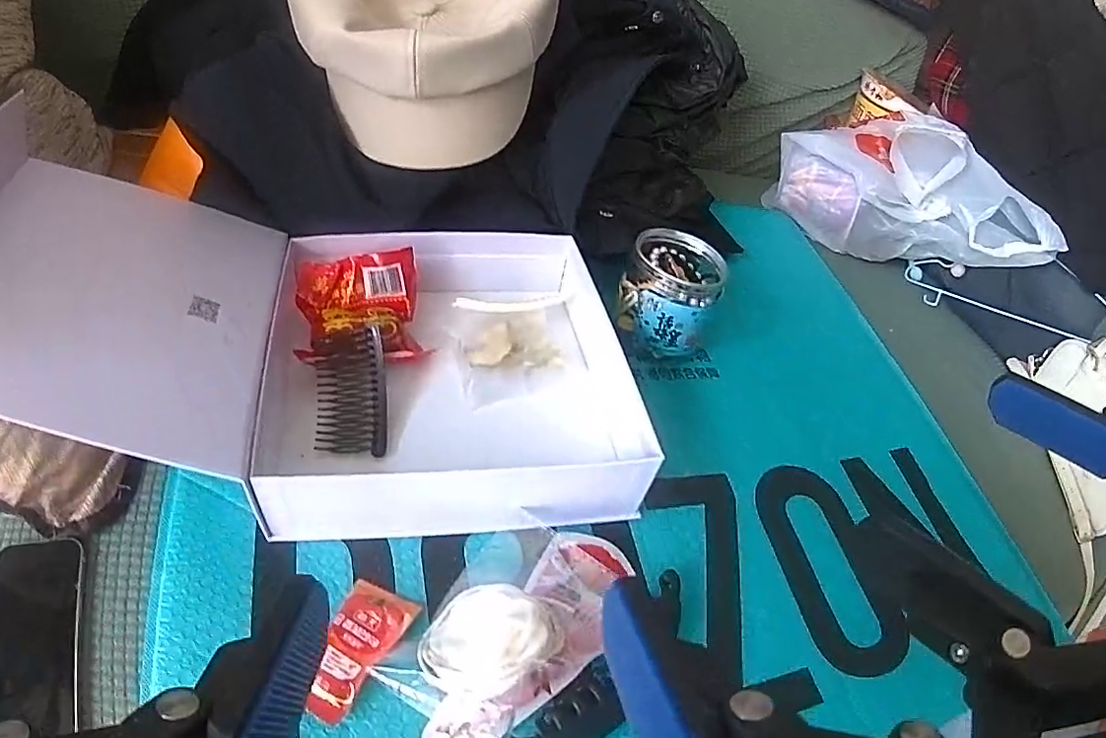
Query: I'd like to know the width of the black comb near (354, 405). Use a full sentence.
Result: The real-world width of the black comb near (354, 405) is close to 2.0 inches.
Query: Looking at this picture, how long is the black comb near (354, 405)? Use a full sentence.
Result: The object referred to as the black comb near (354, 405) is roughly 3.5 inches long.
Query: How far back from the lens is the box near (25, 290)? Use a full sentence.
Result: From the viewpoint of this photo, the box near (25, 290) is 12.1 inches away.
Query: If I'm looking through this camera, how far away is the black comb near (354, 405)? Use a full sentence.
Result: Along the camera's viewing axis, the black comb near (354, 405) is 16.9 inches out.
